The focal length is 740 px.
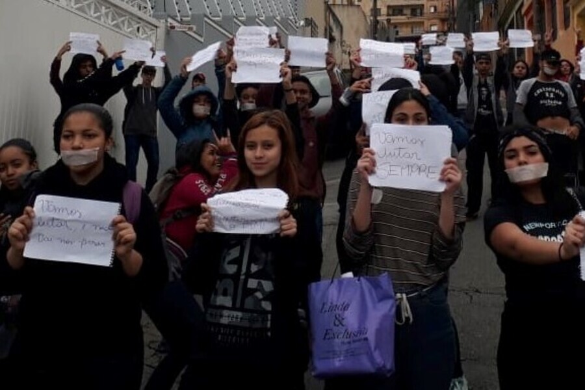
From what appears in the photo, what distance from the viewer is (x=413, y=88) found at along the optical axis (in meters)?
3.63

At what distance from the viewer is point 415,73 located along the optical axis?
4605 mm

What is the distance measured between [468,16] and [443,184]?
56.1 m

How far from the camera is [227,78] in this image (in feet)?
17.5

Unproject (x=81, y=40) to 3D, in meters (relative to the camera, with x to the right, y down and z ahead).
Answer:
(-2.11, -1.55, 7.39)

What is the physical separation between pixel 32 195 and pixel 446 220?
1.73 meters

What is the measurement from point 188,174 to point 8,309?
1395 millimetres

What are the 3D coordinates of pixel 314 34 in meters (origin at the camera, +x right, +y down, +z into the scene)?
(0.91, -6.67, 30.72)

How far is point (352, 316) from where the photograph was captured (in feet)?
10.1

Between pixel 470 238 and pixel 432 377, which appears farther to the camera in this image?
pixel 470 238

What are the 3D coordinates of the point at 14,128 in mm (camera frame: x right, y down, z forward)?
(-2831, -679, 7516)

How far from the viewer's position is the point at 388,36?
50.0 m

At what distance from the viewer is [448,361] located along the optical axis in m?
3.24

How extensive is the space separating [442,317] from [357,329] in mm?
470

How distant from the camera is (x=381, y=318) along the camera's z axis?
3.06 metres

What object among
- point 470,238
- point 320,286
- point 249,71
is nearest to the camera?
point 320,286

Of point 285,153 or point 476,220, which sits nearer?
point 285,153

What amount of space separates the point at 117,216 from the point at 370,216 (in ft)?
3.63

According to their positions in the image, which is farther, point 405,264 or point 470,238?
point 470,238

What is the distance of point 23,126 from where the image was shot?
25.2 feet

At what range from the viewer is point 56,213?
113 inches

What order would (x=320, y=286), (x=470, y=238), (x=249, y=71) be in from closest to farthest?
1. (x=320, y=286)
2. (x=249, y=71)
3. (x=470, y=238)

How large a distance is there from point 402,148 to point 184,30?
33.2 feet
